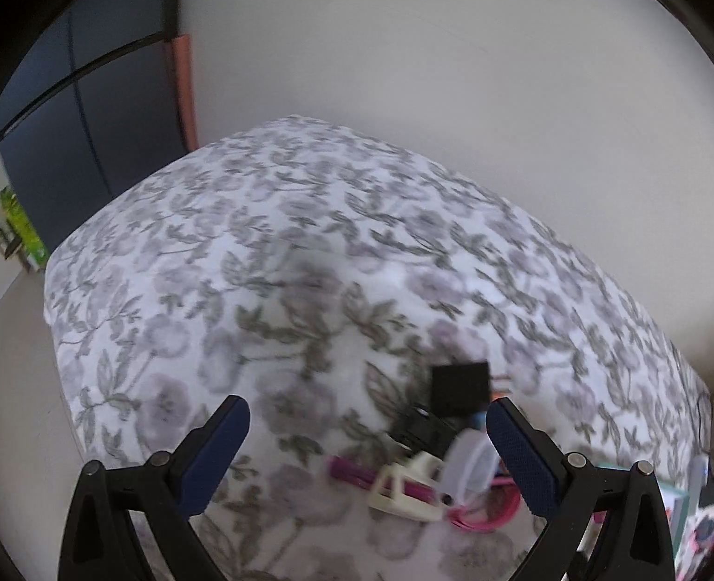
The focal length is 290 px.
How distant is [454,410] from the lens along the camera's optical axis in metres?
0.196

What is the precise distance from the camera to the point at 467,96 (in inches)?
15.58

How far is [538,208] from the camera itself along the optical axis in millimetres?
417

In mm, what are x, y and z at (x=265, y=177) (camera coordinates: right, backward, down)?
(-151, -428, -187)

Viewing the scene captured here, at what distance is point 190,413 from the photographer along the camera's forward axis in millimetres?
202

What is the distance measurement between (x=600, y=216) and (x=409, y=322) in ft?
1.302

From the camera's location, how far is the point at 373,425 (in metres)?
0.213

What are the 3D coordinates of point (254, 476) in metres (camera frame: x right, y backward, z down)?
(-0.082, -0.178, 0.143)

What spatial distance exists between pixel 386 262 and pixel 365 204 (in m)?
0.127

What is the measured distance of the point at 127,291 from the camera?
27.5 cm

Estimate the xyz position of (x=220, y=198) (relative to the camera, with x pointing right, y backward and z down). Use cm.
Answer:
(-21.0, -38.9, -14.4)

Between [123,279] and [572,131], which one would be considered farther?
[572,131]

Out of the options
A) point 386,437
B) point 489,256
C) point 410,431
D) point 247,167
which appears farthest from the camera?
point 247,167

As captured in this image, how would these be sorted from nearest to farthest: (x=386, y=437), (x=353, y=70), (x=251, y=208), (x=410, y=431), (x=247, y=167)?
(x=410, y=431) < (x=386, y=437) < (x=251, y=208) < (x=247, y=167) < (x=353, y=70)

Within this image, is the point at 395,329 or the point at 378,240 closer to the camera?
the point at 395,329

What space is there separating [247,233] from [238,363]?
17.7 centimetres

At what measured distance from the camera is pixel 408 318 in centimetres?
27.9

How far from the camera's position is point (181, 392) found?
0.696ft

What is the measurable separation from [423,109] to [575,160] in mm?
294

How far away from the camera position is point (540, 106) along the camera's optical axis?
0.323 m

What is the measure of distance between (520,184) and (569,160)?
107mm

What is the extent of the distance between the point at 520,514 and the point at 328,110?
0.807 m

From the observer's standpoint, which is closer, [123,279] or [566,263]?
[123,279]
